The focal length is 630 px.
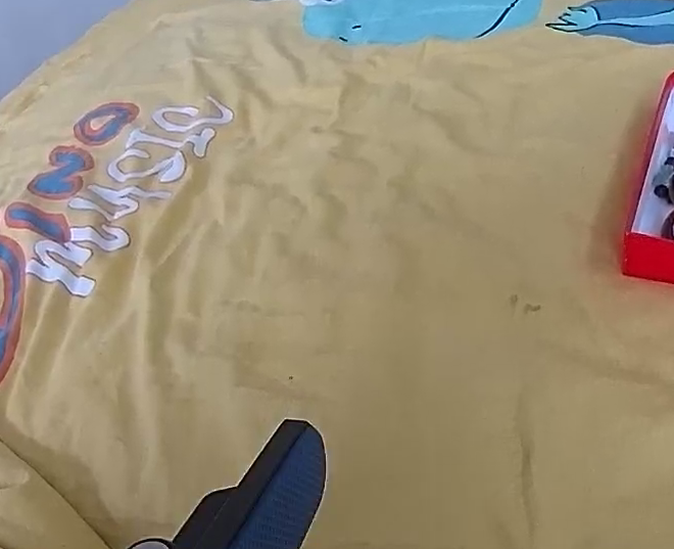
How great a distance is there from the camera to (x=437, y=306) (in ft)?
1.28

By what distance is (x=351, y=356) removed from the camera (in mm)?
377

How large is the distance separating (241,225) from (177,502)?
233 millimetres

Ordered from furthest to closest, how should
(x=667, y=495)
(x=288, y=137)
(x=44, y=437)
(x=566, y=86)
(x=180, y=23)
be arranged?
(x=180, y=23)
(x=288, y=137)
(x=566, y=86)
(x=44, y=437)
(x=667, y=495)

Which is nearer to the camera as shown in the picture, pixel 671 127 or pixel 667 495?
pixel 667 495

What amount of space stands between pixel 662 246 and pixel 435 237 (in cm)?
15.6

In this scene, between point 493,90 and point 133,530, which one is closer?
point 133,530

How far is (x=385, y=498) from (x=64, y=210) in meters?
0.44

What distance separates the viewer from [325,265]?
0.44 metres

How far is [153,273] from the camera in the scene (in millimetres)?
479

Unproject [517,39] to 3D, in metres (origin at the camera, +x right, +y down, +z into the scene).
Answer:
(0.179, -0.248, 0.610)

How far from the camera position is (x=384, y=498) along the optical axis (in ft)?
1.01

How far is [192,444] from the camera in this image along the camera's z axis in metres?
0.36

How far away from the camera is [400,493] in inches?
12.07

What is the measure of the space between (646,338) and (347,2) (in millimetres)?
640

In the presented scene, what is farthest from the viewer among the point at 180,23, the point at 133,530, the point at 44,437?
the point at 180,23

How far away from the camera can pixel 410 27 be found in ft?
2.27

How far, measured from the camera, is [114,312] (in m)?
0.46

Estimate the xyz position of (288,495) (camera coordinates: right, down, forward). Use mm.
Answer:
(-10, 36, 100)

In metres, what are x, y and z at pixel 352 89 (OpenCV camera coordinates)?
(0.010, -0.182, 0.612)

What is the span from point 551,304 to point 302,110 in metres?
0.35

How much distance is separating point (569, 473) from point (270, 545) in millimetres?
235

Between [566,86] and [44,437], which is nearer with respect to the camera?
[44,437]
